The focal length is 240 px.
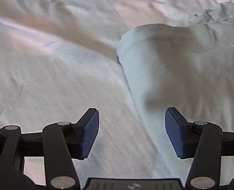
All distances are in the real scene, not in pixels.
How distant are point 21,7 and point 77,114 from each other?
0.522 feet

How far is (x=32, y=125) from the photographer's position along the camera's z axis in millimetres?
211

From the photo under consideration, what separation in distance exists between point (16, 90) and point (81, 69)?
0.071m

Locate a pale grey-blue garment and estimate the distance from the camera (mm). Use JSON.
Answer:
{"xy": [212, 61], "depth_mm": 253}

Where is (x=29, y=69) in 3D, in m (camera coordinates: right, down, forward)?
(-0.092, -0.024, 0.237)

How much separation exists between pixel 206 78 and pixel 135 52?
8.2 cm

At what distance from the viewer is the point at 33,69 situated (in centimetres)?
23.8

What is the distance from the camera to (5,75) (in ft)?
0.751

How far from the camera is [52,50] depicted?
0.816 ft

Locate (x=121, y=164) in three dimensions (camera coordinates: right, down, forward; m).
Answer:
(0.003, 0.062, 0.206)

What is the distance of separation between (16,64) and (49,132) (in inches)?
6.47

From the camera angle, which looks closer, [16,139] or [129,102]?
[16,139]

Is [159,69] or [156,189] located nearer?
[156,189]

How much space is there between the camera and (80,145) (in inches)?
3.86

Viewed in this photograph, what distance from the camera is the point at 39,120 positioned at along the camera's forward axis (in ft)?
0.705

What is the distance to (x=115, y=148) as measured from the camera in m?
0.212

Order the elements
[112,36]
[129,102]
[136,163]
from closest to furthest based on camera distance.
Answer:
[136,163], [129,102], [112,36]

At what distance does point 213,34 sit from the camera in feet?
0.881
